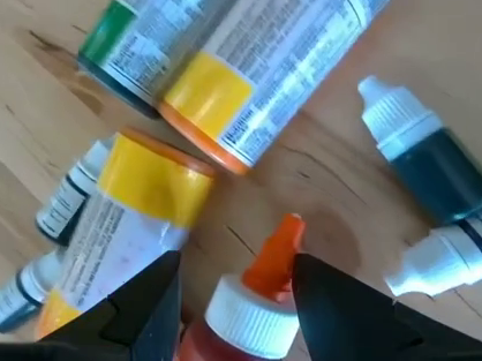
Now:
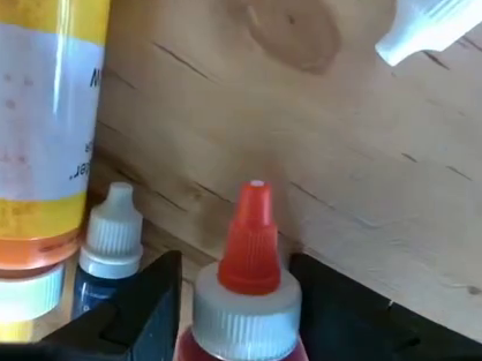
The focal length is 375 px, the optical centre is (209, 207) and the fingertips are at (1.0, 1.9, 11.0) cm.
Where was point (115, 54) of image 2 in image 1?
[200, 229]
